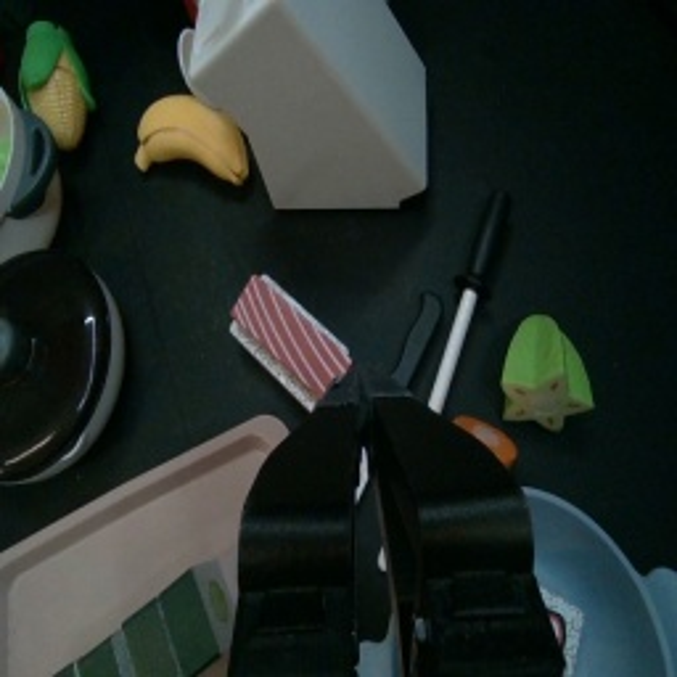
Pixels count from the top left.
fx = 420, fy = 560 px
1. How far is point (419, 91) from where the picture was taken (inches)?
10.9 in.
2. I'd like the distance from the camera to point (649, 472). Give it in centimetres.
22.6 cm.
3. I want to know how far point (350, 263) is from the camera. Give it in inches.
11.1 in.
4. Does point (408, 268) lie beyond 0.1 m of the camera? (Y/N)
Y.
